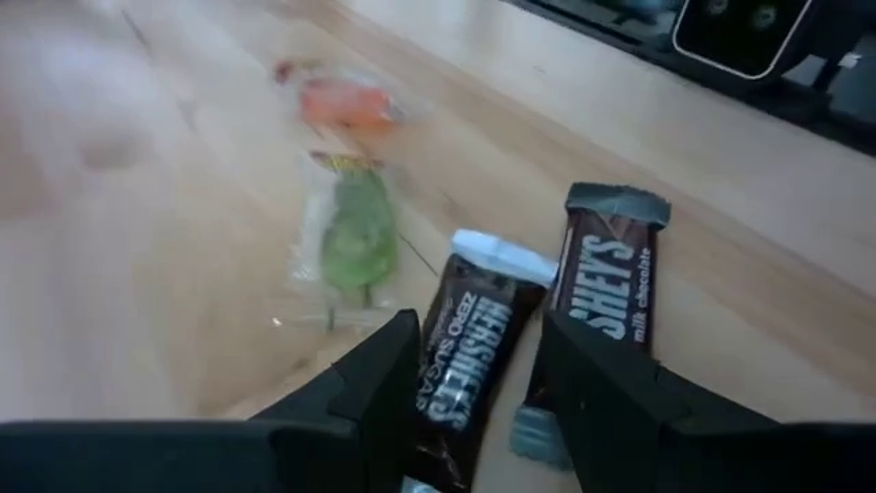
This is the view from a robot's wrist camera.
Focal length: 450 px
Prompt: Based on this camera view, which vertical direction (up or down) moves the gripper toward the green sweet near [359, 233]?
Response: up

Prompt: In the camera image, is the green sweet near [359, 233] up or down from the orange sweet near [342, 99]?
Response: down

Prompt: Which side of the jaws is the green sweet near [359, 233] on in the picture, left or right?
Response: left

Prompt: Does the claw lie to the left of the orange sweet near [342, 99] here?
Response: no

